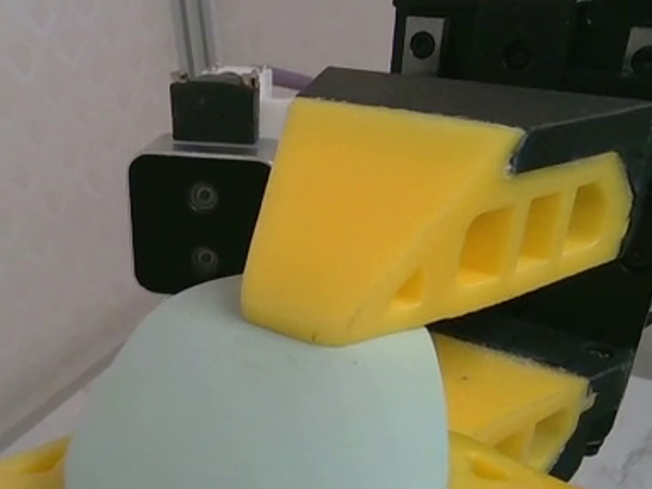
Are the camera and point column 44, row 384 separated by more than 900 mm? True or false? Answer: False.
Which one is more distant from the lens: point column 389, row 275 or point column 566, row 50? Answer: point column 566, row 50
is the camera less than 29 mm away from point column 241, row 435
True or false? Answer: False.
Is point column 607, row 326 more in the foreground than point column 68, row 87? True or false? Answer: True.
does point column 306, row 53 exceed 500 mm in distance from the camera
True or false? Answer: True.
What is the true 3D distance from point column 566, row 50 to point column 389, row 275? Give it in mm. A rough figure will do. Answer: 77
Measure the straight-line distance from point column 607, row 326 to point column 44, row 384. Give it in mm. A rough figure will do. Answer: 670
